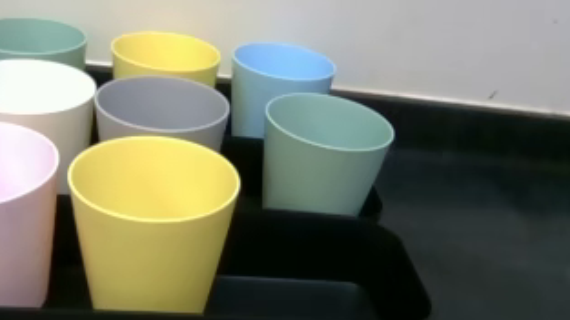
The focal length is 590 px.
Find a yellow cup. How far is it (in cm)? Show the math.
Location: (152, 182)
Edge pixels: (153, 137), (153, 310)
Span in pixels = 310 - 137 = 173 px
Physical span ≈ 8.8 cm
Distance = focal length · physical span / span in pixels = 590 · 8.8 / 173 = 30.0 cm
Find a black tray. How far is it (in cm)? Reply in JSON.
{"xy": [290, 275], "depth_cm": 36.5}
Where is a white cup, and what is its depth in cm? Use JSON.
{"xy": [31, 93], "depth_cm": 36.7}
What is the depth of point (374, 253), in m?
0.354
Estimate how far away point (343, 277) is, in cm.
36.8
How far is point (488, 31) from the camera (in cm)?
53.3
